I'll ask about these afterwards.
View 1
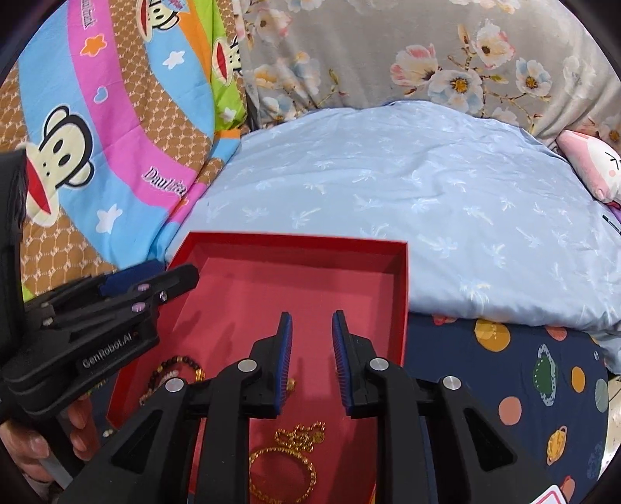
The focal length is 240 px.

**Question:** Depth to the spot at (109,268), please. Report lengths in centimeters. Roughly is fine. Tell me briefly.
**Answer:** 29 centimetres from the camera.

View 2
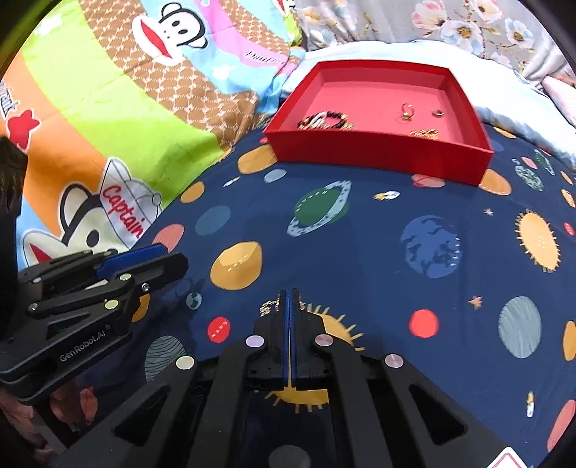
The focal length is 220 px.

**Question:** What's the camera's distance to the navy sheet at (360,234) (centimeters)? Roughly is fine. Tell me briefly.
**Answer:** The depth is 17 centimetres.

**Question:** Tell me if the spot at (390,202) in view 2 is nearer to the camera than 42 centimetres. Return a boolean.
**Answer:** true

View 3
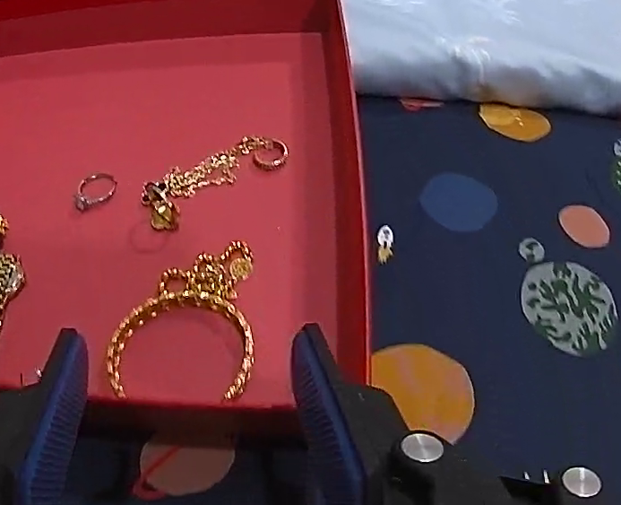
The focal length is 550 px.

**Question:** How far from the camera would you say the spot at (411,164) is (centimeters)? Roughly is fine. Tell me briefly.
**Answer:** Roughly 30 centimetres.

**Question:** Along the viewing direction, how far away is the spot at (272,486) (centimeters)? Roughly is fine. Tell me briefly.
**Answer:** Somewhere near 19 centimetres.

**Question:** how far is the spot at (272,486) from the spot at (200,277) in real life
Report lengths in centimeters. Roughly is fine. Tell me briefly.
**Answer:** The distance is about 9 centimetres.

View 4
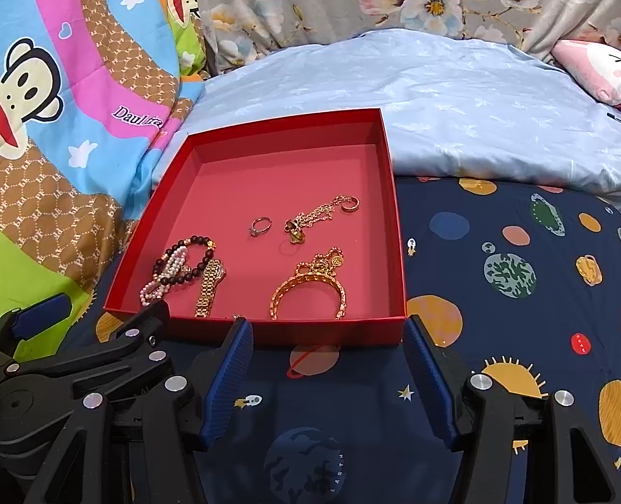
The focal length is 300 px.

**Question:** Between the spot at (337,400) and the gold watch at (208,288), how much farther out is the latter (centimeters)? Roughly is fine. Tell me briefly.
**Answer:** It's 8 centimetres farther away.

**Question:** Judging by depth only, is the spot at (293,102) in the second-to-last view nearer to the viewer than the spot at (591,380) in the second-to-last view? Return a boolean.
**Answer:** false

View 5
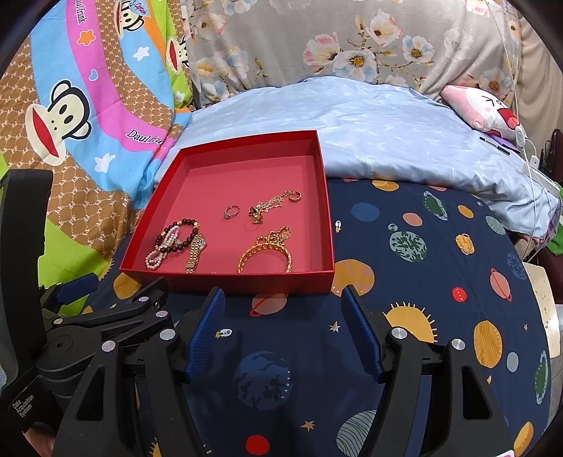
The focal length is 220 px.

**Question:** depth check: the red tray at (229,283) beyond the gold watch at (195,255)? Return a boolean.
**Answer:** false

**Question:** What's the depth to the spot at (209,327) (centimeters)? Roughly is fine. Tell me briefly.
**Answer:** Close to 9 centimetres.

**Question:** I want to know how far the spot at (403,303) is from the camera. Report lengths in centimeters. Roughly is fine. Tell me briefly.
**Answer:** Around 19 centimetres.

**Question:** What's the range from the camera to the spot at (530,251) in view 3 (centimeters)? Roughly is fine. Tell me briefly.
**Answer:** Roughly 26 centimetres.

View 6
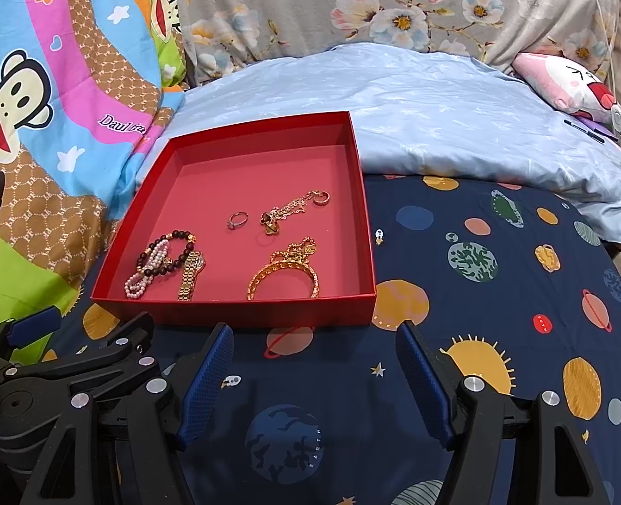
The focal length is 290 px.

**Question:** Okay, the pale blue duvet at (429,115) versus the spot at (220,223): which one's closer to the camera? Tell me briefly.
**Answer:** The spot at (220,223).

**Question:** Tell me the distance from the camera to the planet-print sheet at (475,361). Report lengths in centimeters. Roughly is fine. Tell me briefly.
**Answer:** About 17 centimetres from the camera.

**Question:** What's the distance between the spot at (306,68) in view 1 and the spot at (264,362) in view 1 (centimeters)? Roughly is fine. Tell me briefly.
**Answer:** It comes to 99 centimetres.

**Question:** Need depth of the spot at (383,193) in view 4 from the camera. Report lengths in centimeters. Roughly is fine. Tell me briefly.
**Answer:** The depth is 29 centimetres.

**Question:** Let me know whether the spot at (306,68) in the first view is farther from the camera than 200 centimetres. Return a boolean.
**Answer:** false

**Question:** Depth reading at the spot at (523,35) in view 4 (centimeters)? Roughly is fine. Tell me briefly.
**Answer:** Estimated at 65 centimetres.

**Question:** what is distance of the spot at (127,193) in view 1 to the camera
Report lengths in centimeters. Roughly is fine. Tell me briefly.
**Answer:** Maybe 34 centimetres.

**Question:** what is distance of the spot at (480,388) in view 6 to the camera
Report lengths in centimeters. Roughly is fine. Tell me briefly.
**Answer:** 6 centimetres or so.

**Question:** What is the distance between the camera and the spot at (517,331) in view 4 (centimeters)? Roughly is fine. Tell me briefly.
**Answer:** 18 centimetres or so.

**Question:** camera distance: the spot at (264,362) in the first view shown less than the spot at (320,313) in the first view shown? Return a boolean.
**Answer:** true

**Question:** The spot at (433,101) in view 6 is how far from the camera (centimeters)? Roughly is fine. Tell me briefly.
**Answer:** Approximately 50 centimetres.

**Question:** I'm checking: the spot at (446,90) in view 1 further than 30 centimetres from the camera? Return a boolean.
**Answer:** true

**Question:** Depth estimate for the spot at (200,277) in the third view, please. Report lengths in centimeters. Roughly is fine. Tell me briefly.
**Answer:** Roughly 24 centimetres.

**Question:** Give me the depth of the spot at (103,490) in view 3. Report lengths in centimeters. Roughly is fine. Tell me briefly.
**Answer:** Roughly 18 centimetres.

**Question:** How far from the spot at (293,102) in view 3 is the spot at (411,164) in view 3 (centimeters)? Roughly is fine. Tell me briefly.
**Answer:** Straight line: 7 centimetres.

